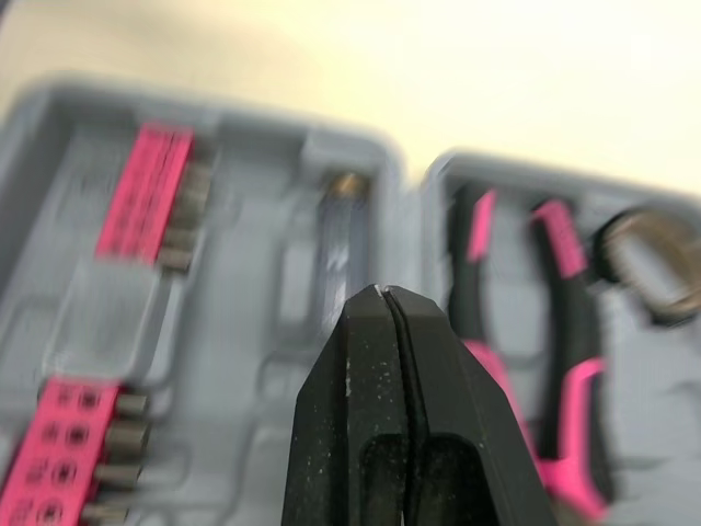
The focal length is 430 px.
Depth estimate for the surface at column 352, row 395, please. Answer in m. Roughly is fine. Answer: 0.06 metres
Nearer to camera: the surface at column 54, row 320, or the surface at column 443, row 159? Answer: the surface at column 54, row 320
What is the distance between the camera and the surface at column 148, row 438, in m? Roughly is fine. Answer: 0.10 metres
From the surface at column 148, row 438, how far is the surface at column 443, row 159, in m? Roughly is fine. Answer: 0.12 metres
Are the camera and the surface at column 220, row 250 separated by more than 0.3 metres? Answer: nope
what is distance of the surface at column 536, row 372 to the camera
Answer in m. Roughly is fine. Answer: 0.13 metres
